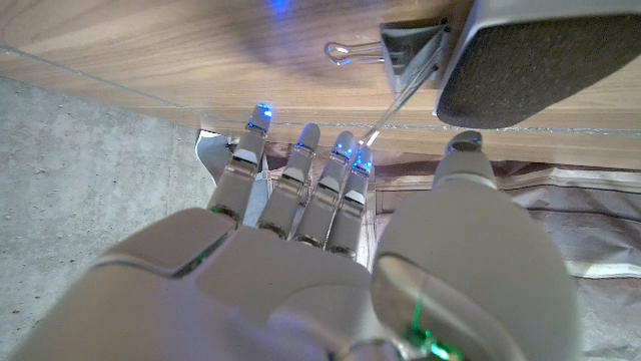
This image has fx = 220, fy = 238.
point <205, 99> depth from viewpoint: 32 cm
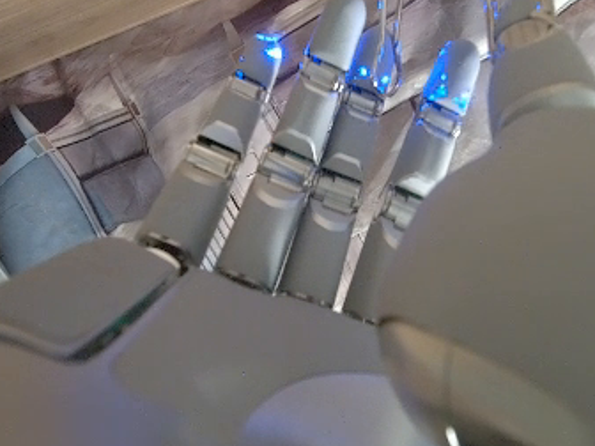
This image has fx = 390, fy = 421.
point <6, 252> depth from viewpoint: 66 cm
